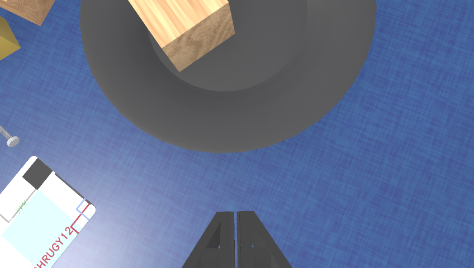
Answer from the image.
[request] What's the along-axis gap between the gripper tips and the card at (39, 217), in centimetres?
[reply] approx. 11.3 cm
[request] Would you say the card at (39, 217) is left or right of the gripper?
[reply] left
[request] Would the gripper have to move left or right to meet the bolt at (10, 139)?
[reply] left
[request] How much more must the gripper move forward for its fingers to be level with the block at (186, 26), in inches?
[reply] approx. 4.7 in
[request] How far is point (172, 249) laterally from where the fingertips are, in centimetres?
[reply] 3.6 cm left
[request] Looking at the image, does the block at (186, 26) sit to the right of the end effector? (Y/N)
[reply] N
